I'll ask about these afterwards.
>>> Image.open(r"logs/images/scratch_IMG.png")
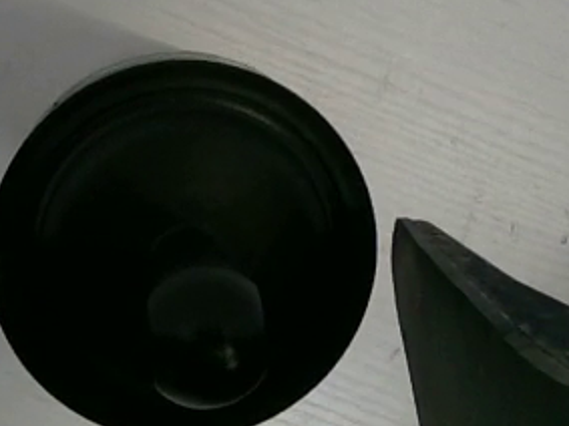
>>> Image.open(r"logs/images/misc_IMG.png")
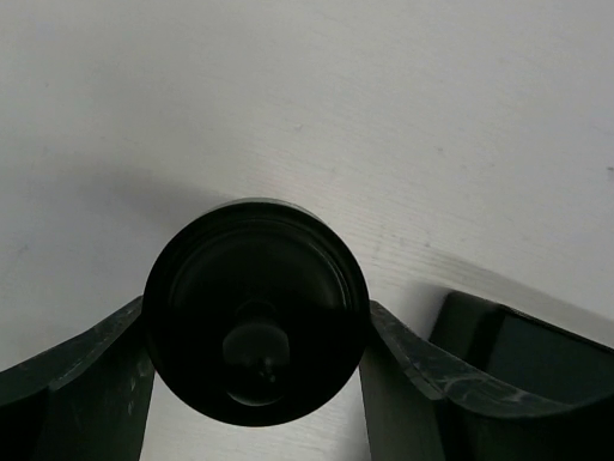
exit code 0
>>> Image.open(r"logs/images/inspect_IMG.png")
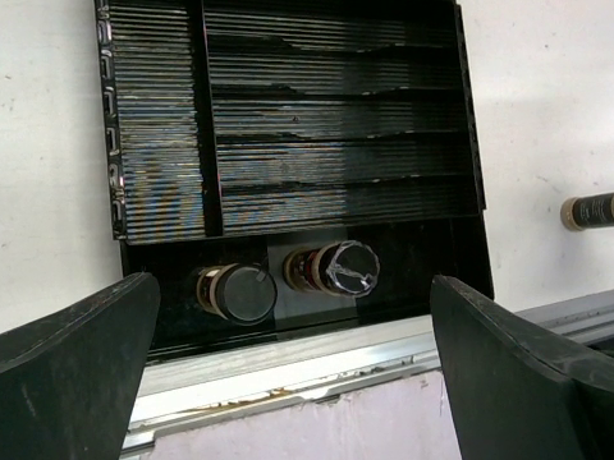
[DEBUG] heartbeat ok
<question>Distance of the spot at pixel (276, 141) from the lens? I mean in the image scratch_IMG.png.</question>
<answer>around 11.8 centimetres</answer>
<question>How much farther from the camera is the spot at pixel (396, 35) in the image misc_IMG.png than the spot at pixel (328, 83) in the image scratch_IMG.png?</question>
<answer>6.6 centimetres</answer>
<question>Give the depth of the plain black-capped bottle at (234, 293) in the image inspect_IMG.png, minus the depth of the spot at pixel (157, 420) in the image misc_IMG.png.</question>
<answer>5.4 centimetres</answer>
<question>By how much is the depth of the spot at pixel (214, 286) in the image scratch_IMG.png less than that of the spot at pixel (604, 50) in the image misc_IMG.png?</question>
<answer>23.3 centimetres</answer>
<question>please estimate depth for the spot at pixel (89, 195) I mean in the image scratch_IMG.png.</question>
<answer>around 11.4 centimetres</answer>
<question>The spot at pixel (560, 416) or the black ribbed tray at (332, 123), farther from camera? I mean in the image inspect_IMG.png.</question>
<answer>the black ribbed tray at (332, 123)</answer>
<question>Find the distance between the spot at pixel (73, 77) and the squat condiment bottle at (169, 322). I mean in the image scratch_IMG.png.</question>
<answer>around 14.3 centimetres</answer>
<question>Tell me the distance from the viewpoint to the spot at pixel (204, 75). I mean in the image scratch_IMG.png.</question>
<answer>around 11.7 centimetres</answer>
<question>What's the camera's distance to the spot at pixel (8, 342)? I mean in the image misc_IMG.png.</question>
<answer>around 25.4 centimetres</answer>
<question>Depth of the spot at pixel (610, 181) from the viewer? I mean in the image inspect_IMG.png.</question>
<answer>around 60.7 centimetres</answer>
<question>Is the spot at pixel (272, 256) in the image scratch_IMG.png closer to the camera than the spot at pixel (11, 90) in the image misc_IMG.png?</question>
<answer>yep</answer>
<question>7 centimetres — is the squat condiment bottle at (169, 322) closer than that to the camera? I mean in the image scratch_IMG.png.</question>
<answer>nope</answer>
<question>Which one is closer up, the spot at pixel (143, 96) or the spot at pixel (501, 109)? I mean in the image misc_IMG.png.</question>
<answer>the spot at pixel (143, 96)</answer>
